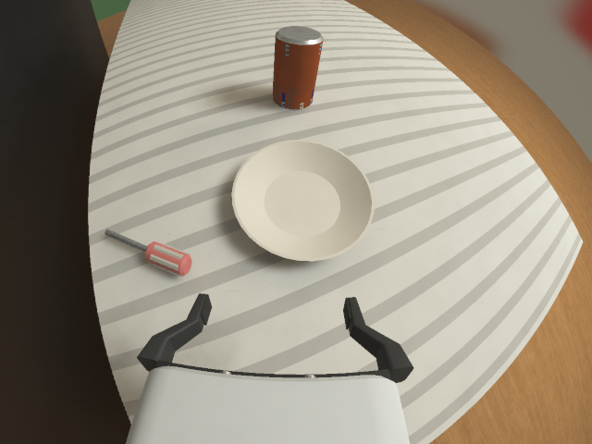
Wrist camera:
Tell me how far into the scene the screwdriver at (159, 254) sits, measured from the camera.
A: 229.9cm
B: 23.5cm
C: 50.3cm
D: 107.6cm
B

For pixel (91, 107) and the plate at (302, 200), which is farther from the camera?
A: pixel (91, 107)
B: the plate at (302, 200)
A

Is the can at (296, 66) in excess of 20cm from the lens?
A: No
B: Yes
B

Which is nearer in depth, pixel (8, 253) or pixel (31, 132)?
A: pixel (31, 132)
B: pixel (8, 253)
B

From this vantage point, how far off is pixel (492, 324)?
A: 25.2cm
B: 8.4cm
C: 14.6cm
A

